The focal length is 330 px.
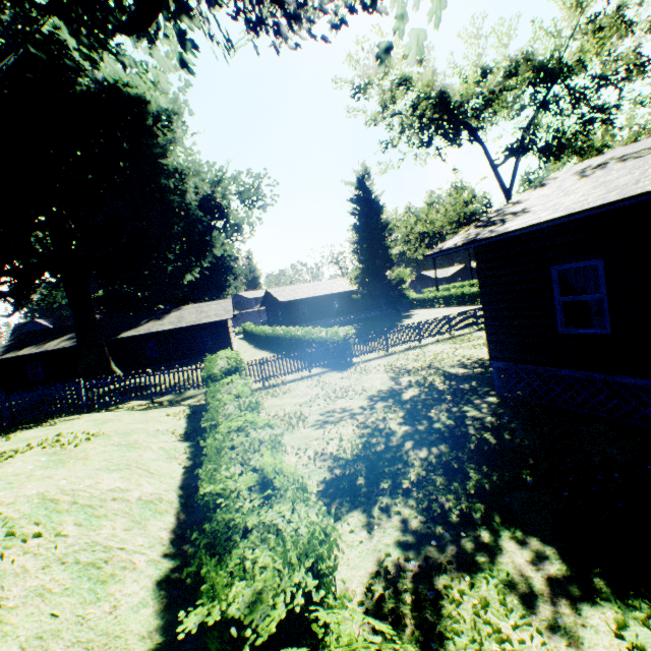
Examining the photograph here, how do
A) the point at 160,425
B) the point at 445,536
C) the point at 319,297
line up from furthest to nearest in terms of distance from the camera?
the point at 319,297, the point at 160,425, the point at 445,536

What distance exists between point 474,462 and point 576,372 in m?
3.46

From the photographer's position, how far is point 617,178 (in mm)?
6520

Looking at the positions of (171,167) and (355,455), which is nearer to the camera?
(355,455)

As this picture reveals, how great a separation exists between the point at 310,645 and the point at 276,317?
150ft

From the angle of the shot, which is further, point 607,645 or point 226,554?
point 607,645

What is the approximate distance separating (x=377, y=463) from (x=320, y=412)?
409 cm

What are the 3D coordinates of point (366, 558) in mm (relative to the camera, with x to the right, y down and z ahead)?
(580, 3286, 4582)

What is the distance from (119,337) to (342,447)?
29813mm

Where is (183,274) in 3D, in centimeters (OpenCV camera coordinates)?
(-1324, -479, 3038)

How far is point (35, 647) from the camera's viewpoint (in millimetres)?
3529

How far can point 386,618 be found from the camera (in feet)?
12.1

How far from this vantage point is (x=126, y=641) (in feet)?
12.5

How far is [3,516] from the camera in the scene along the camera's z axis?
489 centimetres

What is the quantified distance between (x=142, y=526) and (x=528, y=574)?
5.84 meters

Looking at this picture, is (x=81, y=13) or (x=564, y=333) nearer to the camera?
(x=81, y=13)

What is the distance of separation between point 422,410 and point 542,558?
547 centimetres

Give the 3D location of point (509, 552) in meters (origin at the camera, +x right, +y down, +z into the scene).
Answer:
(2.41, 2.99, 4.28)

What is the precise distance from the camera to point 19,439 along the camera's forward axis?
9.07 metres

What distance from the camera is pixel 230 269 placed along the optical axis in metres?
53.5

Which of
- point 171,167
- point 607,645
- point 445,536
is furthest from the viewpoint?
point 171,167

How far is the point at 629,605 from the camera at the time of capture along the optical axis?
3393 mm

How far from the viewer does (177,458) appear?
27.3 ft
